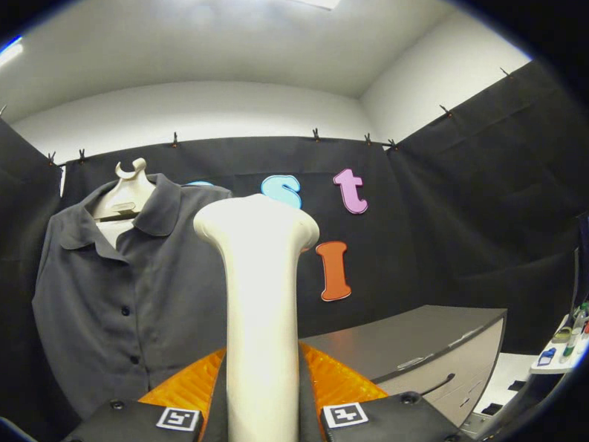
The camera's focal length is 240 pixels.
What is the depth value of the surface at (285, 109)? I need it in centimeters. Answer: 218.3 centimeters.
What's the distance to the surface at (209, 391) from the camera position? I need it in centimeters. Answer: 7.4 centimeters.
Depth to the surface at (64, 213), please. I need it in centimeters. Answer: 33.6 centimeters.
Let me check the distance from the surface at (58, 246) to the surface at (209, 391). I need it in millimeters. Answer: 458 millimeters.
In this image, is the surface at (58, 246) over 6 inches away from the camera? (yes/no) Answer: Yes.
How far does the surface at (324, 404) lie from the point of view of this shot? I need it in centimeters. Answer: 6.8 centimeters.
